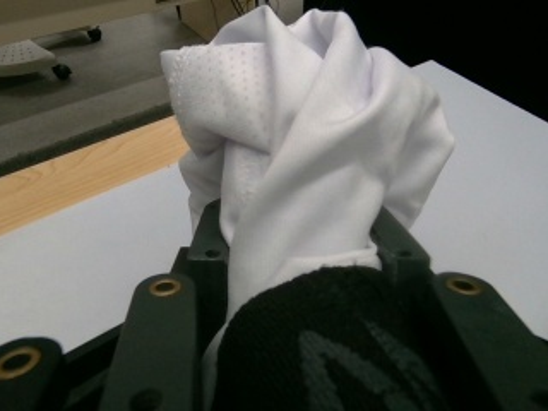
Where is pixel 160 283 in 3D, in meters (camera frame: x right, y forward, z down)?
(-0.023, 0.072, 0.015)

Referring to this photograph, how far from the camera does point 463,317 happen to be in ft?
0.211

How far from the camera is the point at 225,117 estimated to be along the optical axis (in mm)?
89

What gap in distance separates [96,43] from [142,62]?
12.18 inches

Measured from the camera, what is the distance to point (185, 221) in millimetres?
307

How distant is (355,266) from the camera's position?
0.078 meters

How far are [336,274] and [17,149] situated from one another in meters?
1.462

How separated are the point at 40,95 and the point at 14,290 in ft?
4.874

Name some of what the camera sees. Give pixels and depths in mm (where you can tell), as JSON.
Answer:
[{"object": "black band", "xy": [327, 341]}, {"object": "white cloth", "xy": [310, 129], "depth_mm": 80}]

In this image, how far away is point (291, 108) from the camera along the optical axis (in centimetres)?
8.4

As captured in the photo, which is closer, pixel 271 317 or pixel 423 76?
pixel 271 317

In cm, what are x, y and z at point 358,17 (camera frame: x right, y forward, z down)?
(27.9, 123.7, -62.0)

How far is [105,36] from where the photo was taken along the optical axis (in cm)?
179.3

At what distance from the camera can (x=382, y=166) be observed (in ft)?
0.289

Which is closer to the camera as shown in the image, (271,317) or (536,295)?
(271,317)

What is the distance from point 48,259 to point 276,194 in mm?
261

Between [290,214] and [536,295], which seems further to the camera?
[536,295]

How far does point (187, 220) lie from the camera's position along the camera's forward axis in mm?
308
